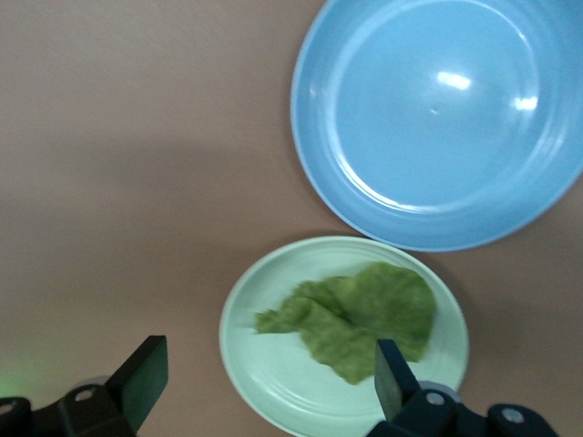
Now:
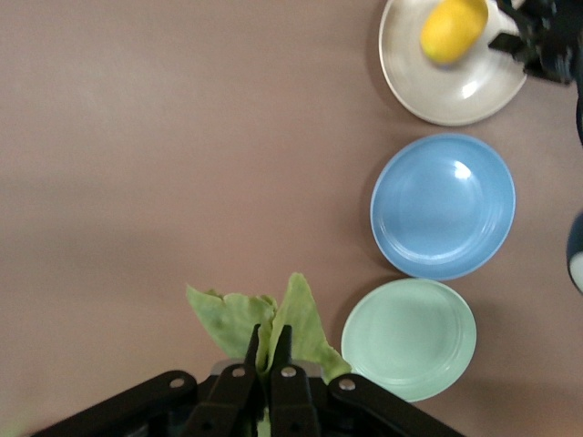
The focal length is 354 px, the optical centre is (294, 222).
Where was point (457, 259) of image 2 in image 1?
[481, 204]
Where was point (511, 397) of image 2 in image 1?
out of view
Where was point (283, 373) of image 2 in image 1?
on the gripper
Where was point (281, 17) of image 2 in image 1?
out of view
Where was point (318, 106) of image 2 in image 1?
out of view
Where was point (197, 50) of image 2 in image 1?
out of view
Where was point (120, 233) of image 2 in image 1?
out of view
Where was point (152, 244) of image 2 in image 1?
out of view
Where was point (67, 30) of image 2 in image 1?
out of view
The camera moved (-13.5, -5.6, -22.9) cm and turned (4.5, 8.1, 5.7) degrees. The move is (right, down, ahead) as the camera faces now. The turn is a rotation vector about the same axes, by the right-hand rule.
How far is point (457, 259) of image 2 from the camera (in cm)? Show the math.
Same point in image 1: (481, 204)
Lens distortion: small
Corrected for the turn = (481, 204) rotated by (-4.5, -8.1, -5.7) degrees = (420, 217)
Disparity in y = 217 - 259 = -42 px
Pixels from centre = 217 - 222 = -5 px
Depth = (focal length * move down - pixels from centre * move ahead) / disparity = (354 * (-5.6) - (-5) * (-22.9)) / (-42) = (-1982.4 - 114.5) / (-42) = -2096.9 / (-42) = 49.9 cm
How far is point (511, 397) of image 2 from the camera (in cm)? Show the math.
Same point in image 1: out of view, so can't triangulate
Estimated depth ≈ 56.1 cm
